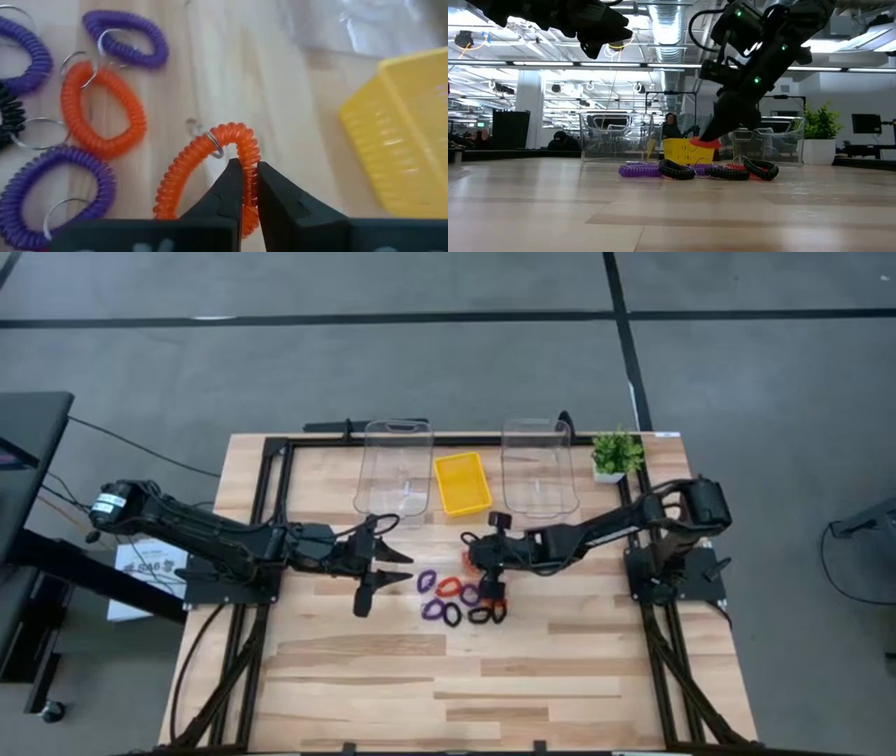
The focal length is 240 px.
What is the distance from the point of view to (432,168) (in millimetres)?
132

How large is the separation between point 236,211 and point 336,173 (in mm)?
144

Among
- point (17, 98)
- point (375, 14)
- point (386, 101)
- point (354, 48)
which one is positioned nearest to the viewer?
point (17, 98)

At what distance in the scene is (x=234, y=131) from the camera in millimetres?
107

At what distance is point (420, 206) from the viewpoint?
0.476 ft

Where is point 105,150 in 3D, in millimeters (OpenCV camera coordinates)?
(-68, 14, 135)

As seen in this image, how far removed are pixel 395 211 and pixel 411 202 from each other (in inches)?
0.77

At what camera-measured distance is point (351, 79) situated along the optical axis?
0.719 ft

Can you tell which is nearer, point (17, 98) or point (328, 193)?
point (17, 98)

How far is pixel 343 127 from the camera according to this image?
0.196m

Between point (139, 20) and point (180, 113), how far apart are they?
0.072 m

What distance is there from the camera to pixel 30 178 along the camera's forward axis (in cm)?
12.1

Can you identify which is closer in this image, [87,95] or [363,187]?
[87,95]

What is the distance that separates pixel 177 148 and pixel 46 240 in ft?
0.262

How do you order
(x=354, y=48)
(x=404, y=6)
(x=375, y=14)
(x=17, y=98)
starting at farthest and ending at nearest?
(x=404, y=6) → (x=375, y=14) → (x=354, y=48) → (x=17, y=98)

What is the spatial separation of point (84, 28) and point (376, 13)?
294 millimetres

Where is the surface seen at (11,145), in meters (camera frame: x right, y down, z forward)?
(-0.115, 0.010, 0.128)

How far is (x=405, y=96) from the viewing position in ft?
0.697

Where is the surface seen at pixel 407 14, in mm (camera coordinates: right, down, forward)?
(221, -134, 283)

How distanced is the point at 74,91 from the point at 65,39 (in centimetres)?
4.3

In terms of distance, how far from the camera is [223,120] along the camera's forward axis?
16.8 centimetres

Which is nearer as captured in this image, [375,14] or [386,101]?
[386,101]

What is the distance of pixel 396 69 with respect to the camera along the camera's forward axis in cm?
16.0
